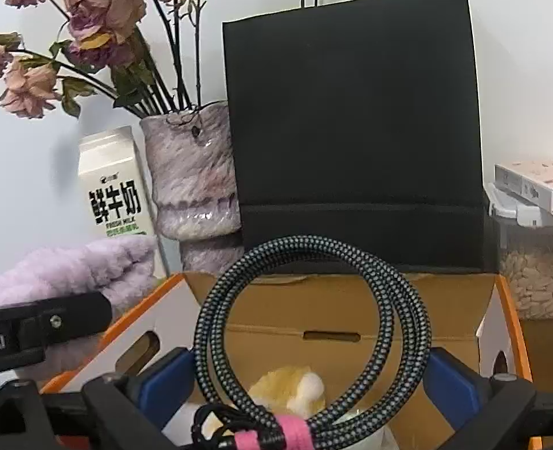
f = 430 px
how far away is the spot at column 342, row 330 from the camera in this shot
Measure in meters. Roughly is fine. Its depth is about 0.41 m.
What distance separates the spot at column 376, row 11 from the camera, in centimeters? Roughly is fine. Its depth is about 35 cm.
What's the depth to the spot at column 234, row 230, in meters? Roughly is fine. 0.49 m or so.
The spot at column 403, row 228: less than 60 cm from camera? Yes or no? yes
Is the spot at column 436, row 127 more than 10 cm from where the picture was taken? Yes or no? yes
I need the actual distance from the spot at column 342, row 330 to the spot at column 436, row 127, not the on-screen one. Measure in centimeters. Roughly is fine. roughly 22 cm
